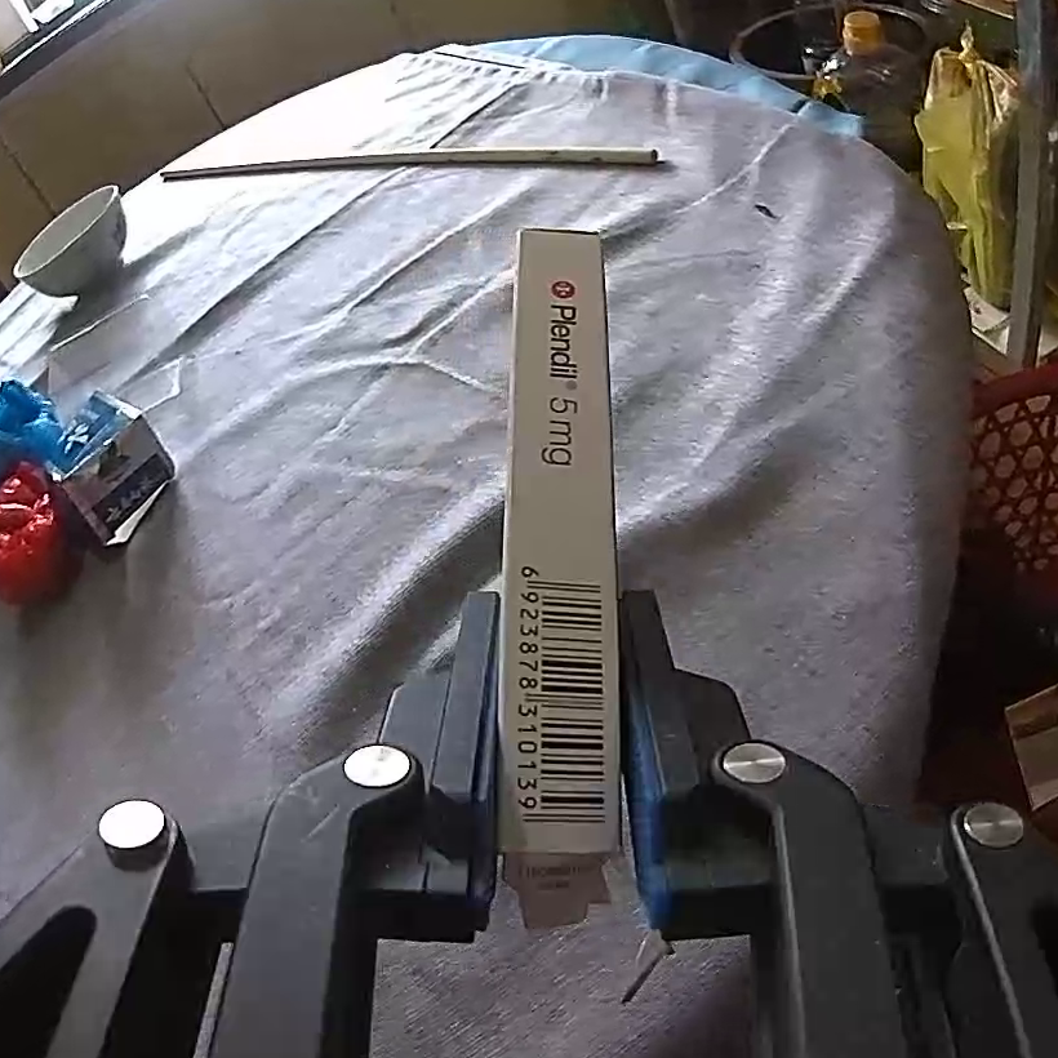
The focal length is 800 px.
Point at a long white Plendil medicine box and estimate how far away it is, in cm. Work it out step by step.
Pixel: (563, 507)
Edges: (502, 578), (618, 578)
Span in the image = 618 − 502 = 116 px
Real span ≈ 1.5 cm
Depth = focal length × real span / span in the image = 800 × 1.5 / 116 = 10.3 cm
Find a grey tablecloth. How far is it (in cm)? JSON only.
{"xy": [318, 352], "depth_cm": 40.4}
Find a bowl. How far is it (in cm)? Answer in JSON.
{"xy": [75, 243], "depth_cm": 54.0}
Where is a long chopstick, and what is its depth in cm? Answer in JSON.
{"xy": [421, 159], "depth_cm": 51.5}
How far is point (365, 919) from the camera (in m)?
0.063
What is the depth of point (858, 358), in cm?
27.4
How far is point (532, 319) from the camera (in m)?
0.125
